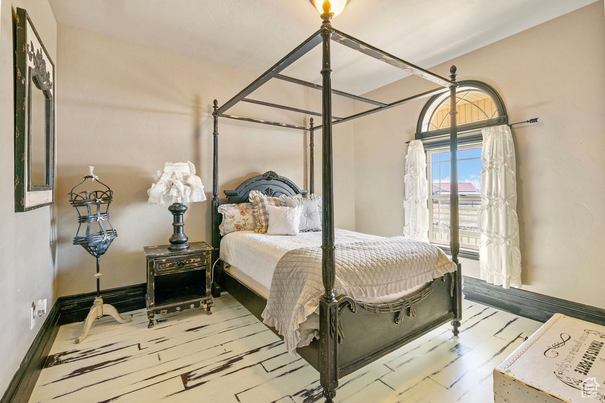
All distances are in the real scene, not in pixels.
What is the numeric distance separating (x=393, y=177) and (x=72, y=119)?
3.78 meters

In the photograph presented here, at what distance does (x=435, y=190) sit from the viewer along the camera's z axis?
3.78 meters

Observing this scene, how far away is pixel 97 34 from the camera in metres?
2.74

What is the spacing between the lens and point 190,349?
215cm

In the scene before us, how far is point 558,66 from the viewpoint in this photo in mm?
2527

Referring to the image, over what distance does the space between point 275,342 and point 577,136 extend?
3.14 metres

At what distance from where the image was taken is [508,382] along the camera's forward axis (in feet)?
3.92

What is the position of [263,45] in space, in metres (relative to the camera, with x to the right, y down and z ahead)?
(-0.42, -1.67, 2.97)

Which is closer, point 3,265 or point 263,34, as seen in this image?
point 3,265

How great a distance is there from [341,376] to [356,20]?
9.28 ft

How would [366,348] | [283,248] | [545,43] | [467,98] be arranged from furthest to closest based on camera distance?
[467,98] > [545,43] > [283,248] > [366,348]

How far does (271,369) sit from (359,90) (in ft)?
12.9

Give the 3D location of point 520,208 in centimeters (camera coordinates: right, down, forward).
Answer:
(219, 7, 280)

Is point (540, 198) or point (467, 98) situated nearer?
point (540, 198)

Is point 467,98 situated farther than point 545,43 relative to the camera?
Yes

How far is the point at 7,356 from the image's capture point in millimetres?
1349

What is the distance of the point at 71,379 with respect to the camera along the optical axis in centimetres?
178

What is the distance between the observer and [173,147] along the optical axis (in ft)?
10.2

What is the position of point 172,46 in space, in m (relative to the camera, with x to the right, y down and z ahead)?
(-1.39, -1.66, 2.97)

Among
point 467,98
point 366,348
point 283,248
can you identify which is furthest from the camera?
point 467,98

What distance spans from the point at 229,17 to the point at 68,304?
301 centimetres

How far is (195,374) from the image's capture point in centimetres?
184

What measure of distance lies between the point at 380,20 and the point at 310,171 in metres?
2.07
